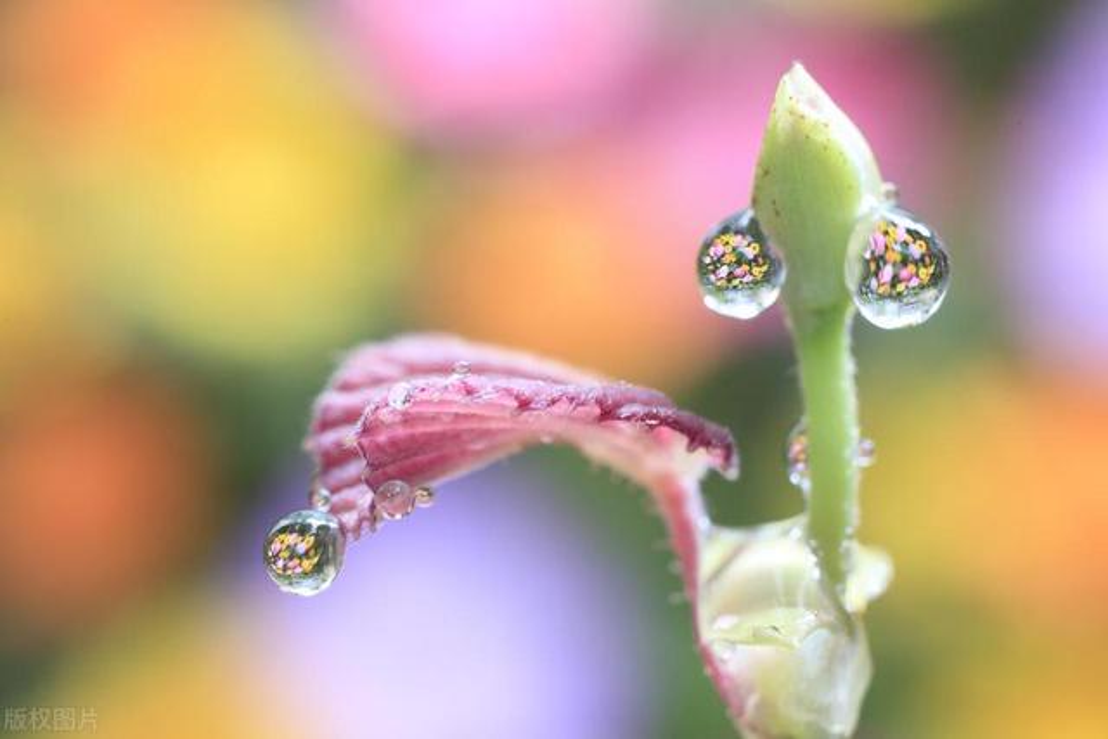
At what distance from the camera does the hairy stem at <831, 436> appear, in inches? Answer in JSON.
Answer:
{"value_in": 2.1}
Depth of the pink leaf at <501, 421> from the viewer, in inches? Answer in JSON.
Answer:
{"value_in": 2.2}
Under 3in from the camera, the small water bead at <895, 269>? Answer in JSON.
Answer:
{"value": true}
